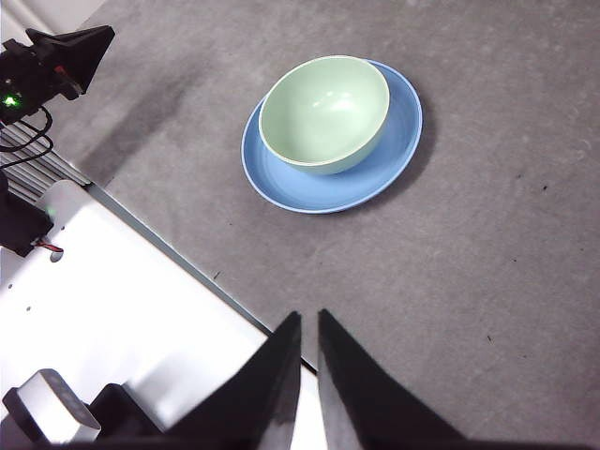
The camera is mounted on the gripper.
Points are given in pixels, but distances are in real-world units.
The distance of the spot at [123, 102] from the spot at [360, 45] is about 35 centimetres.
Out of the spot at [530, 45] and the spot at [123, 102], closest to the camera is the spot at [530, 45].
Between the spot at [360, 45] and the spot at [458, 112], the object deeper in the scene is the spot at [360, 45].
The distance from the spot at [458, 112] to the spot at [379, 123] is 9 centimetres.
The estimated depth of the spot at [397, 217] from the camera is 42 centimetres.
